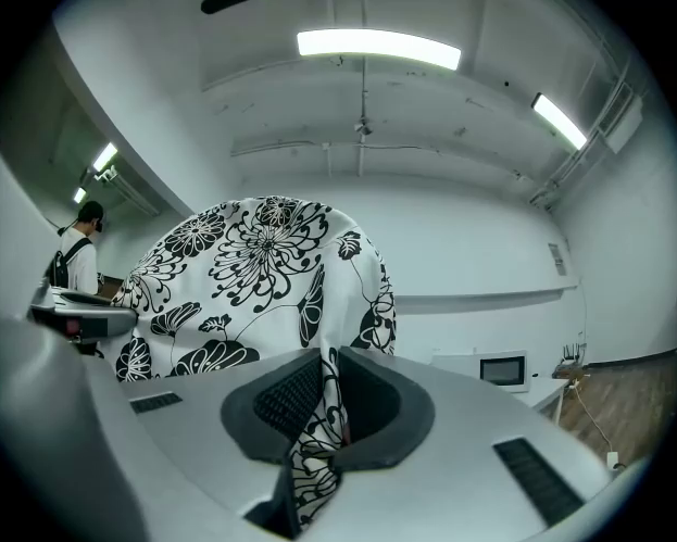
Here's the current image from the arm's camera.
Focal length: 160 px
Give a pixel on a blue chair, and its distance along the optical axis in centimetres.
I don't see the blue chair anywhere in the frame.
I wonder if the point at column 214, row 357 is further away from the camera than the point at column 189, row 310. Yes or no?
no
Need depth of the point at column 201, row 269 from the camera. Answer in centimetres.
Depth: 14.6 cm.
